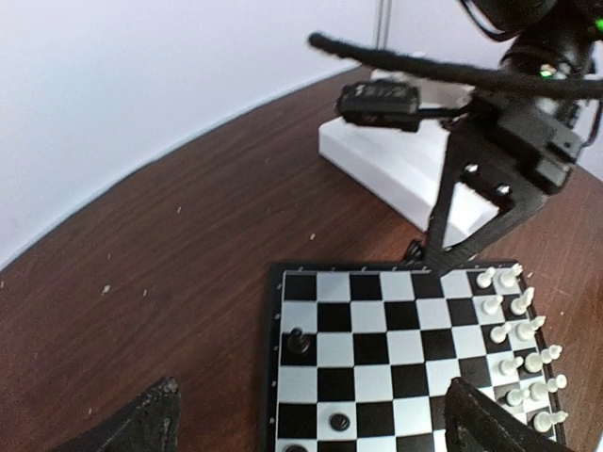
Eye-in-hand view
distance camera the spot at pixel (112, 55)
~33.5 cm
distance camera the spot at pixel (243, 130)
~50.0 cm
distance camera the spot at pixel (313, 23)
~54.9 cm
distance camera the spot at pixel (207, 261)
~34.2 cm
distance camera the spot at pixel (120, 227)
~37.3 cm
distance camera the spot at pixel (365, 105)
~18.1 cm
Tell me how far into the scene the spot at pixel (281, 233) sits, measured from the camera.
~36.5 cm
